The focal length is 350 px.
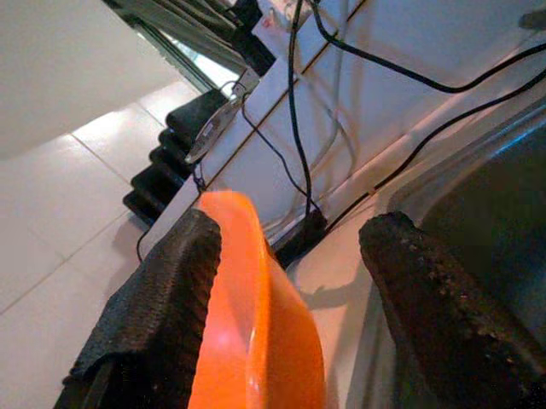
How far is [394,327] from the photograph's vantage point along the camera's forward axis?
0.079 m

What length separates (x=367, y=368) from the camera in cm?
26.1

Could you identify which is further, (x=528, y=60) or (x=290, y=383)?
(x=528, y=60)

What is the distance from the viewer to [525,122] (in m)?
0.328

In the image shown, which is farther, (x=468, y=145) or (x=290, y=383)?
(x=468, y=145)

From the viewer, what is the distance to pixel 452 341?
62 millimetres

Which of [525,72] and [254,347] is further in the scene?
[525,72]

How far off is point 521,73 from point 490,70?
4.2 centimetres

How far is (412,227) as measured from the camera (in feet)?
0.295

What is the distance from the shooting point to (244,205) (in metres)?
0.157

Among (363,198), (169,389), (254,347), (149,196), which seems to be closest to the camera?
(169,389)

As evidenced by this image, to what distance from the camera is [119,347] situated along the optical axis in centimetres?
5.7

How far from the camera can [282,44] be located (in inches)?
17.08

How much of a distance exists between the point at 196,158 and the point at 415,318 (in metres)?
0.517

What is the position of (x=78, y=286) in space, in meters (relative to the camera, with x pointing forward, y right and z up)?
(0.768, -0.447, -0.197)

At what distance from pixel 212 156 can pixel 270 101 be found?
0.521 feet

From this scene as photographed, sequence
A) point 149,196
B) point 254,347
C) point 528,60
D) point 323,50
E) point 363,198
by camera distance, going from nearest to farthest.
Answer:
point 254,347, point 528,60, point 323,50, point 363,198, point 149,196

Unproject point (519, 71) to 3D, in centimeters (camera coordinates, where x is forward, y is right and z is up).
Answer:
(36.0, 26.6, 14.0)

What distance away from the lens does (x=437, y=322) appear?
0.066 meters

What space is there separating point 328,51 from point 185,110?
34.9cm

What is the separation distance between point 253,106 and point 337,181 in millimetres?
177

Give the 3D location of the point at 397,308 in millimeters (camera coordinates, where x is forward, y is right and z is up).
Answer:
(77, 28, -25)

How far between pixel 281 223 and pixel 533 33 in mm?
434
